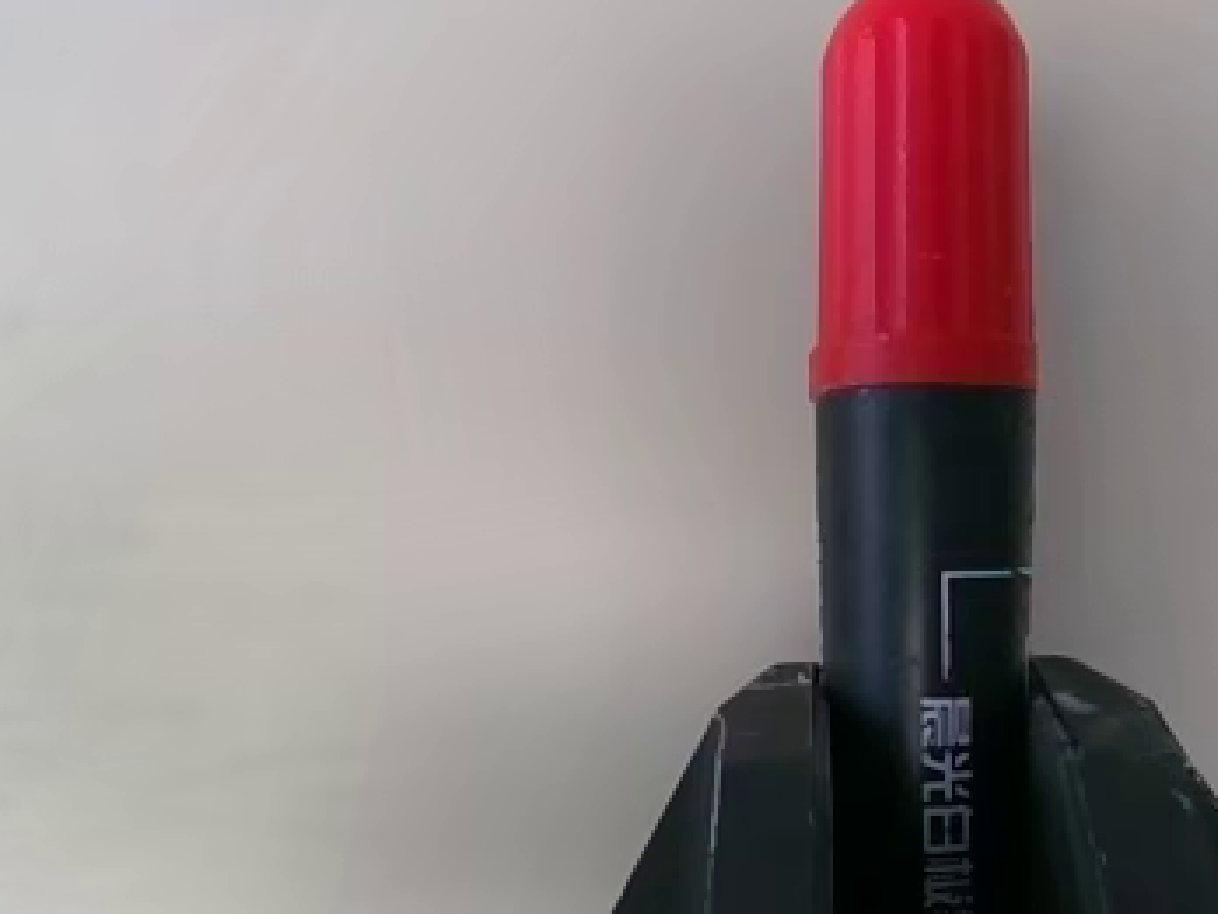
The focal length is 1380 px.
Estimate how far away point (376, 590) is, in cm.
14.1
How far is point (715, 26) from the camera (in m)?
0.145
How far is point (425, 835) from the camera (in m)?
0.143
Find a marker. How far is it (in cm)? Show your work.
Position in the image: (922, 362)
Endpoints: (824, 626), (1027, 626)
Span in the image = 1027 - 824 = 203 px
Real span ≈ 1.7 cm
Distance from the camera = focal length * real span / span in the image = 1380 * 1.7 / 203 = 11.6 cm
